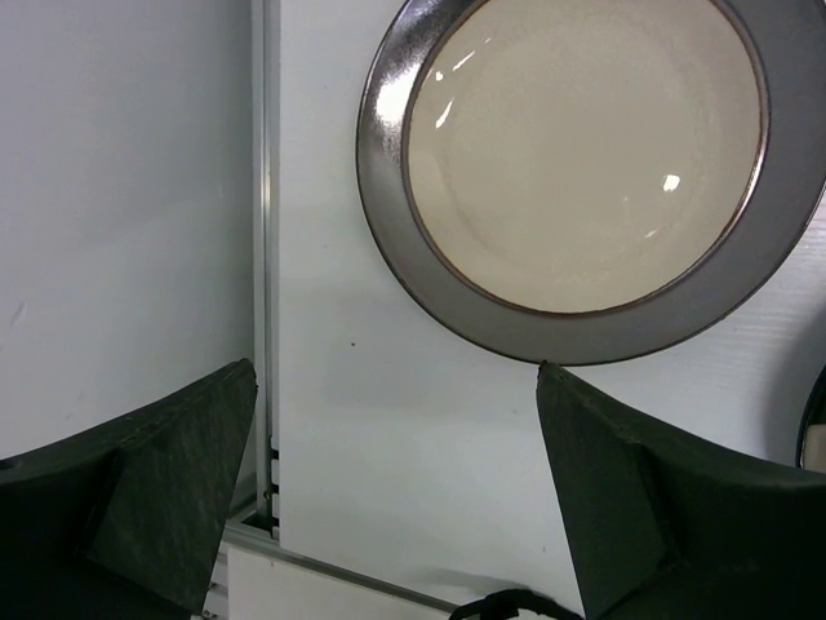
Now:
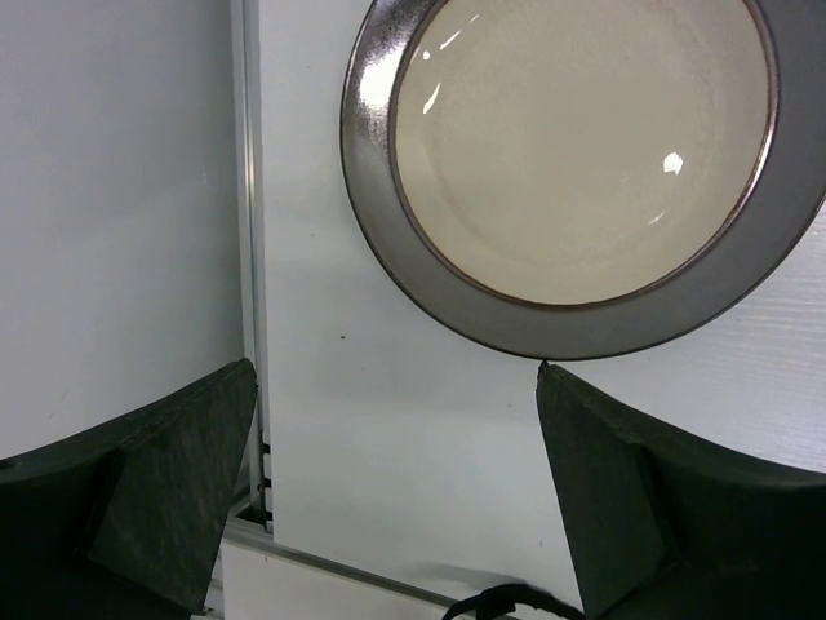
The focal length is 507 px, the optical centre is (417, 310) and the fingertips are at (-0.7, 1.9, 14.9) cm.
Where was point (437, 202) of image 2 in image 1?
[448, 214]
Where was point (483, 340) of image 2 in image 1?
[490, 346]
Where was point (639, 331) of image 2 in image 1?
[640, 337]
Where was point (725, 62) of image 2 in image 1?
[720, 86]
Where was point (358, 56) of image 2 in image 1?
[374, 76]
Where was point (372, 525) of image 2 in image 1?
[377, 530]
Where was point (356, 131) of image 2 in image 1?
[371, 146]
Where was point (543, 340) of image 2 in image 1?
[548, 346]
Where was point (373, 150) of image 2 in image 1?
[387, 164]
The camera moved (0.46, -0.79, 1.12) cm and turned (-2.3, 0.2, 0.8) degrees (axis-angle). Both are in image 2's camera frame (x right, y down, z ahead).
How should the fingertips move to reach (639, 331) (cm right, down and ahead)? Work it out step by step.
Same point in image 1: (640, 337)
Lens distortion: small
With the camera's turn undone = (640, 337) rotated by (2.3, -0.2, -0.8) degrees = (638, 314)
Shift in y = 314 - 331 = -17 px
Pixels from centre = 314 - 310 = 4 px
Depth = (focal length × move down - pixels from centre × move ahead) / shift = (507 × (-0.79) - 4 × 1.12) / (-17) = (-400.53 - 4.48) / (-17) = -405.01 / (-17) = 23.8 cm
Right of the camera = (x - centre x) × depth / focal length = (639 - 417) × 23.8 / 507 = 10.4 cm
Down from the camera = (y - centre y) × depth / focal length = (331 - 310) × 23.8 / 507 = 1.0 cm
From the fingertips = (right, down, depth) - fingertips = (10.4, 1.0, 23.8) - (-0.7, 1.9, 14.9) = (11.1, -0.9, 8.9) cm
If I closed now, would that point be between the fingertips? no
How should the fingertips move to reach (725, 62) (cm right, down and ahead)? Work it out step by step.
Same point in image 1: (720, 86)
Lens distortion: small
With the camera's turn undone = (720, 86) rotated by (2.3, -0.2, -0.8) degrees = (720, 57)
Shift in x = 720 - 725 = -5 px, too small to triangulate
Depth by eye ≈ 22.6 cm
Right of the camera ≈ 13.9 cm
Down from the camera ≈ -11.2 cm
From the fingertips = (right, down, depth) - fingertips = (13.9, -11.2, 22.6) - (-0.7, 1.9, 14.9) = (14.6, -13.1, 7.7) cm
If I closed now, would that point be between the fingertips? no
